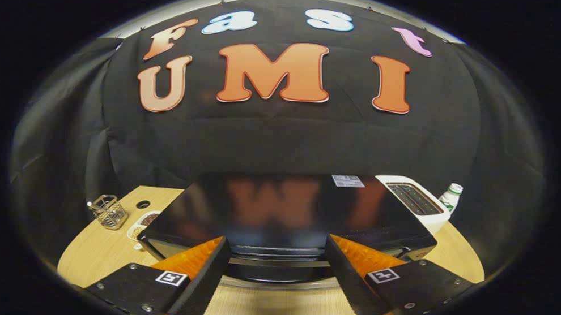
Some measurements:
**Question:** From this vantage point, how far off is the spot at (340, 273)? Reply in plain English.
**Answer:** Looks like 104mm.

**Question:** From this vantage point, how far off is the spot at (320, 125)? Reply in plain English.
**Answer:** Looks like 681mm.

**Question:** From this vantage point, how far off is the spot at (355, 123)? Reply in plain English.
**Answer:** Looks like 664mm.

**Question:** From this vantage point, how far off is the spot at (372, 107)? Reply in plain English.
**Answer:** Looks like 635mm.

**Question:** From this vantage point, how far off is the spot at (165, 112)? Reply in plain English.
**Answer:** Looks like 703mm.

**Question:** From this vantage point, how far off is the spot at (403, 295)? Reply in plain English.
**Answer:** Looks like 45mm.

**Question:** Let me check the distance from the spot at (403, 295) to the spot at (294, 153). Reply in plain English.
**Answer:** ~692mm

